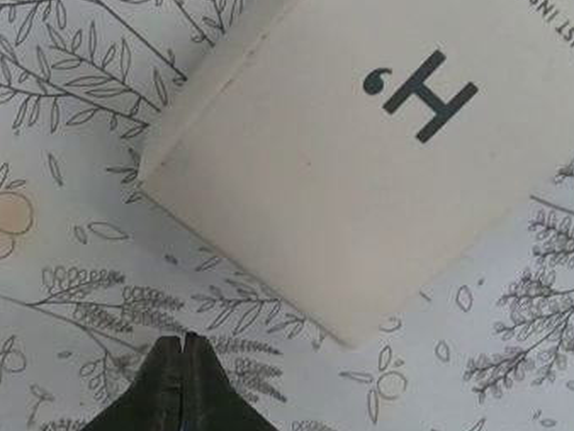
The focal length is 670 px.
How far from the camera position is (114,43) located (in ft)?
0.457

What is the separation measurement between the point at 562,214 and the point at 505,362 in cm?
4.2

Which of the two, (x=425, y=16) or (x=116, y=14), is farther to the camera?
(x=116, y=14)

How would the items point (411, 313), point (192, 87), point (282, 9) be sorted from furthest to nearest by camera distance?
point (411, 313) > point (192, 87) > point (282, 9)

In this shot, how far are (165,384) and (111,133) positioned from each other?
0.061 meters

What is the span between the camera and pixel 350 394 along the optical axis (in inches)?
6.95

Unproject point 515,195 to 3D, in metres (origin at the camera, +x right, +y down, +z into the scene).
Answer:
(0.040, -0.003, 0.126)

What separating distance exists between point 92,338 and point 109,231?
0.089ft

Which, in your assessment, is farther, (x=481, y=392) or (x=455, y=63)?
(x=481, y=392)

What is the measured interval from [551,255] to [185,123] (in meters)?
0.110

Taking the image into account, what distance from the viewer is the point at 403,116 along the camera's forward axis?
118 millimetres

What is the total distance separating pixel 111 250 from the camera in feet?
0.492

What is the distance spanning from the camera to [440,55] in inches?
4.48

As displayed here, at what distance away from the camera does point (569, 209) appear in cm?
17.9

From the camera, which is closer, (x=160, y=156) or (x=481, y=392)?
(x=160, y=156)

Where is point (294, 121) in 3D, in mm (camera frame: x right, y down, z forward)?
(1, -16, 117)

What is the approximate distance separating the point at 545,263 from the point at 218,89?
0.355 feet

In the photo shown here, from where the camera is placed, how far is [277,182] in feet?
0.394

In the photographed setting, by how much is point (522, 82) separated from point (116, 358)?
10.5cm

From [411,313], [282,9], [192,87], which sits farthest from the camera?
[411,313]

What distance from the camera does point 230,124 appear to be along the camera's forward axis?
115 mm

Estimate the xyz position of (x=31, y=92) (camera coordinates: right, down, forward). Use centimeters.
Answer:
(-5.4, -2.6, 13.7)

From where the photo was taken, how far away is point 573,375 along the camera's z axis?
0.633 feet
